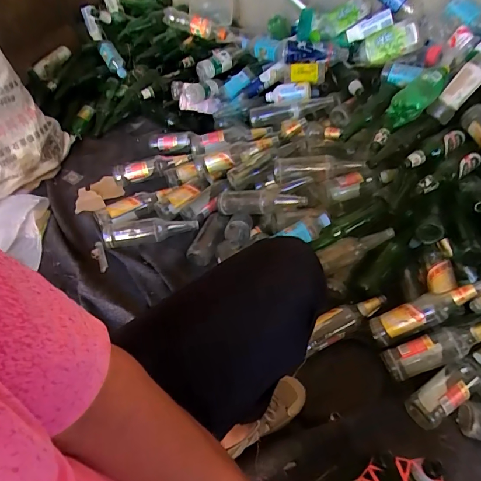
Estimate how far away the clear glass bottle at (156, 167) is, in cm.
120.8
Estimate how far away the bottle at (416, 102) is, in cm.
101.9
